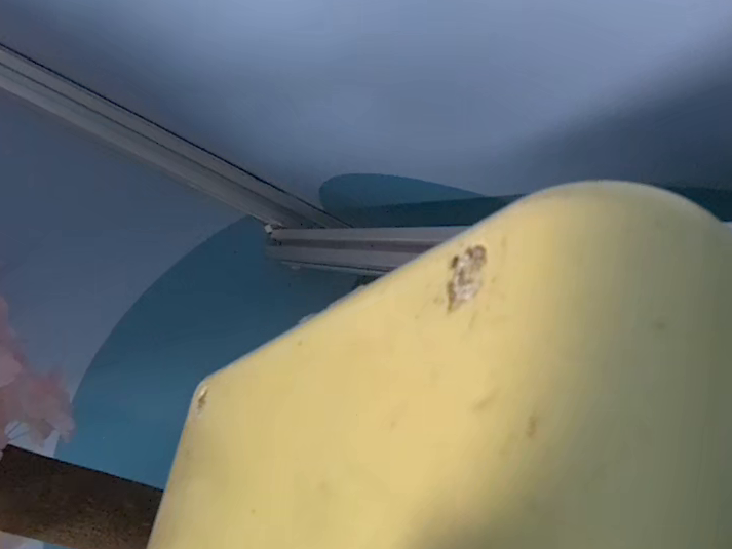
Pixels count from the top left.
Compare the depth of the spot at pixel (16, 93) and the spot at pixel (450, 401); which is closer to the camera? the spot at pixel (450, 401)
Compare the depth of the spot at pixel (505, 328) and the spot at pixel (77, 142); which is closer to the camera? the spot at pixel (505, 328)
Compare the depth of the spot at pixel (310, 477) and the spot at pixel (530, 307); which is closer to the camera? the spot at pixel (530, 307)
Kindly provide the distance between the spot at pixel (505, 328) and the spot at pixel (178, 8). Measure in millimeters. 380 millimetres
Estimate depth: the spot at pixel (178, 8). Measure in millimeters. 436 millimetres
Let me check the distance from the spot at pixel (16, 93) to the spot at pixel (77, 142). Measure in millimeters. 66 millimetres
